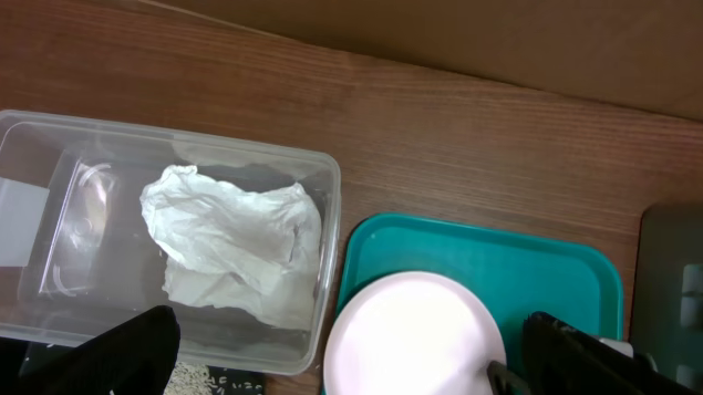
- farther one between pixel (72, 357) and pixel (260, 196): pixel (260, 196)
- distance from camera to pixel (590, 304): 39.8 cm
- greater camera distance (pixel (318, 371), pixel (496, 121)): pixel (496, 121)
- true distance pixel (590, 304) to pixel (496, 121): 23.6 cm
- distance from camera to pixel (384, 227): 40.8 cm
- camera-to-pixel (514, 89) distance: 44.9 cm
